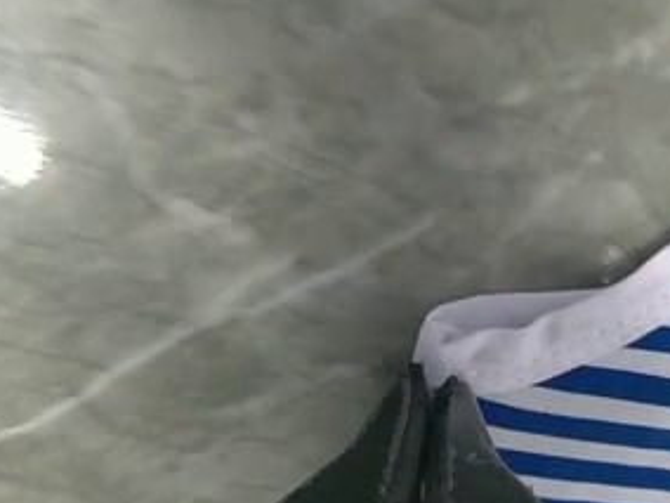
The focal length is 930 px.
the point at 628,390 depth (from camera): 0.158 metres.
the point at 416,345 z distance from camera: 0.152 metres.
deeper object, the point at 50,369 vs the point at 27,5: The point at 50,369.
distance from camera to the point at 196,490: 0.159 metres.
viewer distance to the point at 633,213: 0.147 metres.
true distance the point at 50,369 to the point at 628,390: 0.095 metres.
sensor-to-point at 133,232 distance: 0.140 metres.
